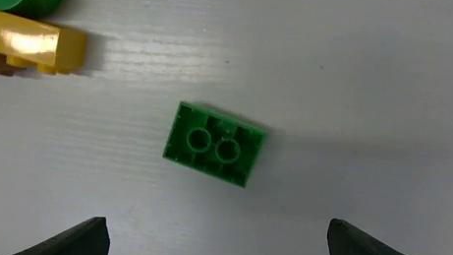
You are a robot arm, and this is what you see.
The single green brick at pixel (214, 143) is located 2.7 in from the end effector's fingertips.
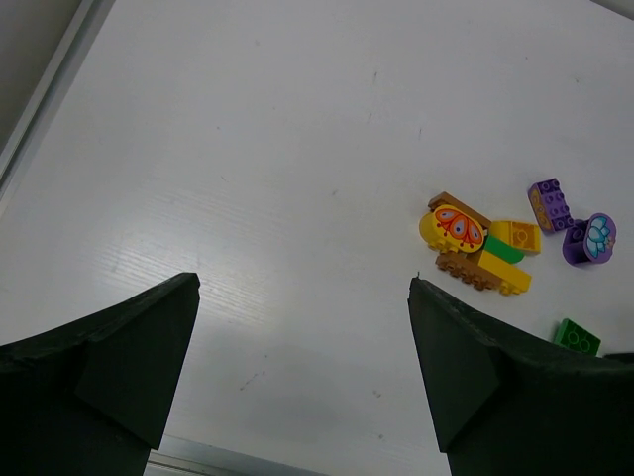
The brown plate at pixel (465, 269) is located 12.0 in from the end effector's fingertips.
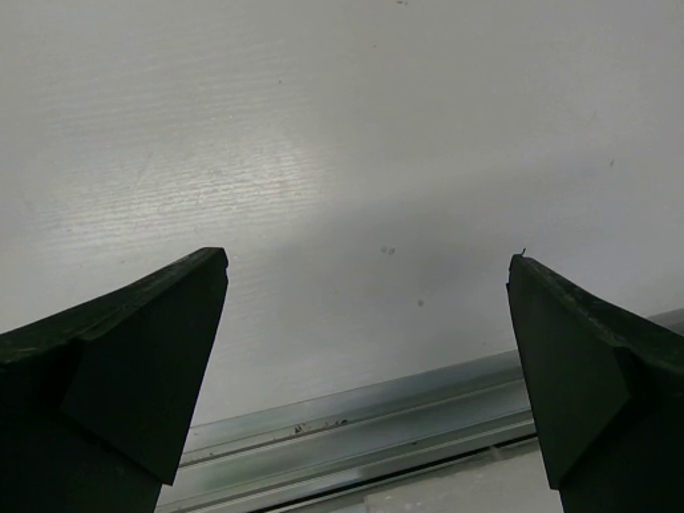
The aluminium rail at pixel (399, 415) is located 8.8 in from the end effector's fingertips.
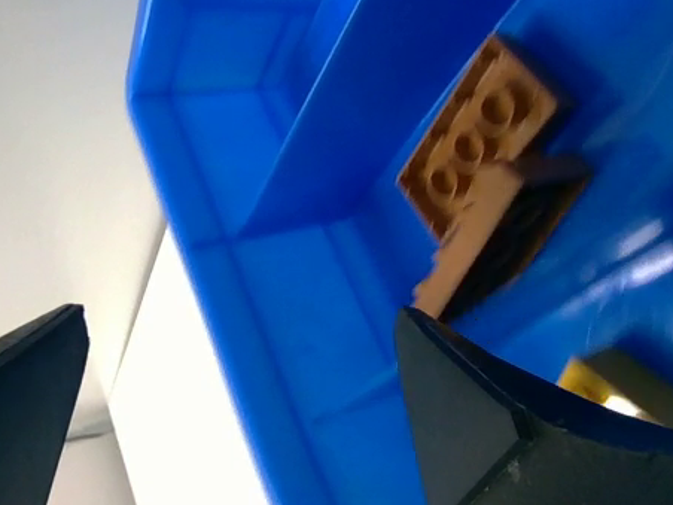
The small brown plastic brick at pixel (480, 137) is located 3.8 in from the end effector's fingertips.
